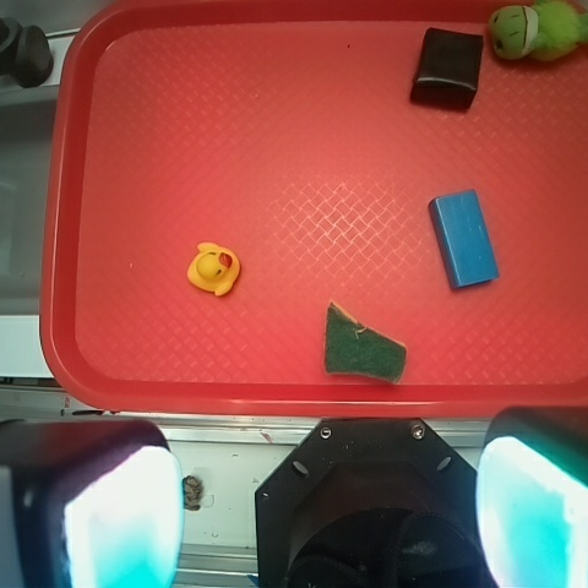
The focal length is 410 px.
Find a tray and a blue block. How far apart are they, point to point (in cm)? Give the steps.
Tray: at (67, 184), depth ≈ 27.6 cm
Blue block: at (463, 239), depth ≈ 25.6 cm
Offset across the image ≈ 27.3 cm
Depth offset = 27.6 - 25.6 = 2.0 cm
Total distance = √(offset across the image² + depth offset²) = √(27.3² + 2.0²) = 27.4 cm
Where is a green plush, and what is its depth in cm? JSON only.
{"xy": [539, 28], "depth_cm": 25.2}
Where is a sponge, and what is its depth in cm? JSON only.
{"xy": [361, 346], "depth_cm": 24.1}
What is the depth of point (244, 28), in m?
0.287
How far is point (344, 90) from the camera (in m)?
0.281
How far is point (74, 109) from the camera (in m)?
0.279
